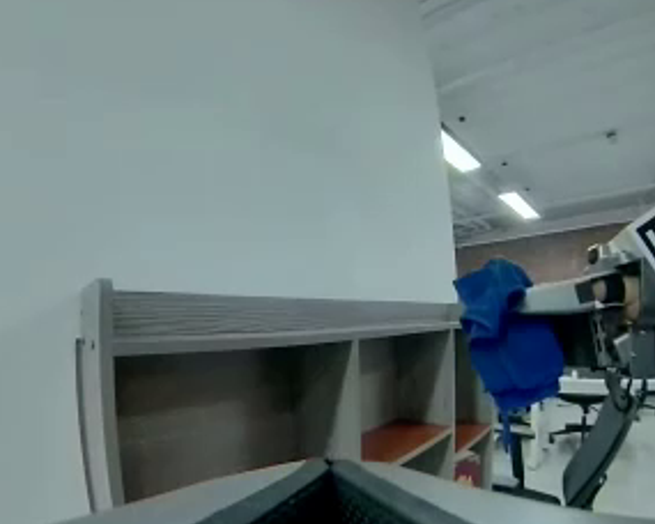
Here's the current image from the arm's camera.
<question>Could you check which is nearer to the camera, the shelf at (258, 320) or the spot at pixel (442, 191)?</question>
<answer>The shelf at (258, 320)</answer>
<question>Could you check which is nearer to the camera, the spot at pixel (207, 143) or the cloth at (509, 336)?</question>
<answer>The cloth at (509, 336)</answer>
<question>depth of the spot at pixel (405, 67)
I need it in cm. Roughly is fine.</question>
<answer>103 cm</answer>
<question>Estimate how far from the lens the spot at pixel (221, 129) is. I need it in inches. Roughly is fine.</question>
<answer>20 in</answer>
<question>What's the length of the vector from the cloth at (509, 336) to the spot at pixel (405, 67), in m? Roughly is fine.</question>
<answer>1.00 m</answer>
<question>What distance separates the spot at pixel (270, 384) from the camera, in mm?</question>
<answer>508 mm</answer>
